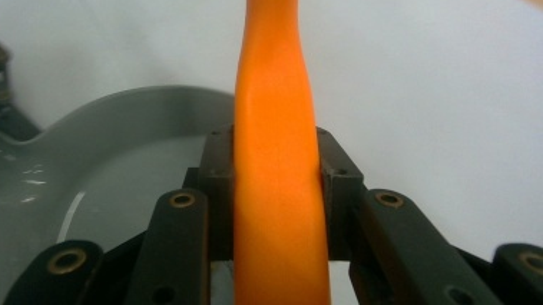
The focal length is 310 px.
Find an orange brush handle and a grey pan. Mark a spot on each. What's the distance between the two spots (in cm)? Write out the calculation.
Orange brush handle: pixel (280, 252), depth ≈ 7.3 cm
Grey pan: pixel (73, 184), depth ≈ 19.4 cm
Offset in the image plane ≈ 11.3 cm
Depth offset = 19.4 − 7.3 = 12.1 cm
Distance = √(offset in the image plane² + depth offset²) = √(11.3² + 12.1²) = 16.6 cm
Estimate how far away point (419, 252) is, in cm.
5.4
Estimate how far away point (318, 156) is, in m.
0.086
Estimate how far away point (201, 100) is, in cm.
19.6
